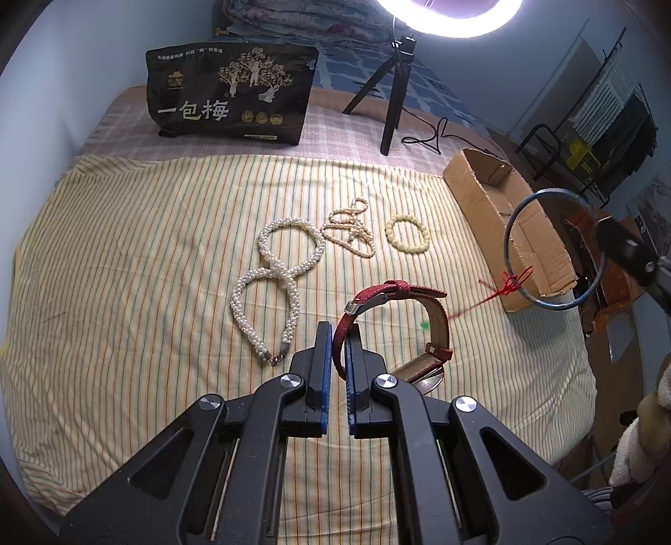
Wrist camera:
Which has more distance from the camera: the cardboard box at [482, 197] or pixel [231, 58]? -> the cardboard box at [482, 197]
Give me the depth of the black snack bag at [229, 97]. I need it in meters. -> 0.267 meters
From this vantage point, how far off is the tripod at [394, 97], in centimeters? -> 33.9 centimeters
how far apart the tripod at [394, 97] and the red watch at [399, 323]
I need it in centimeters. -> 33.6 centimeters
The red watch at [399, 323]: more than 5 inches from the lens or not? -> yes
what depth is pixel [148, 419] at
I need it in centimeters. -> 14.6 centimeters
